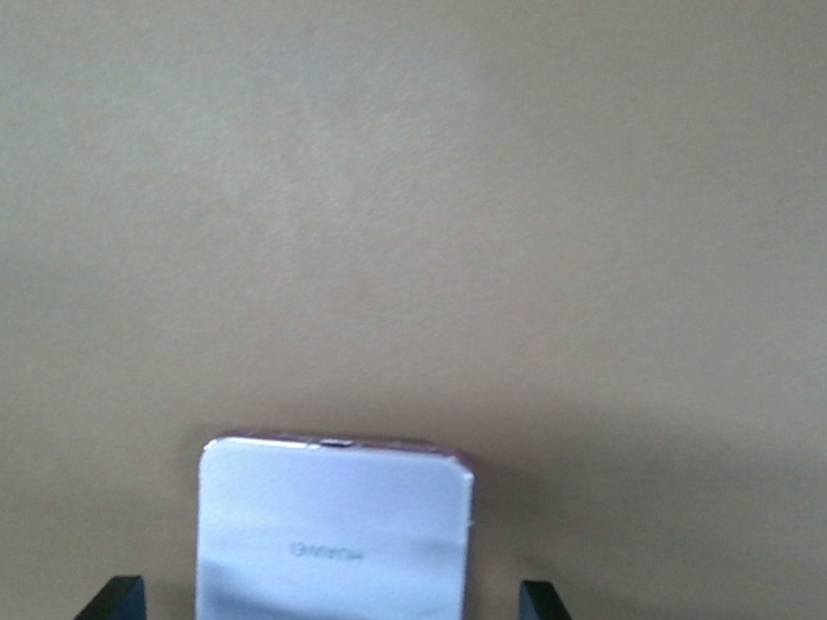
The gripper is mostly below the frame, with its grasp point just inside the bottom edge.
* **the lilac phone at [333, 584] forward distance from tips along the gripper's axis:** 7 millimeters
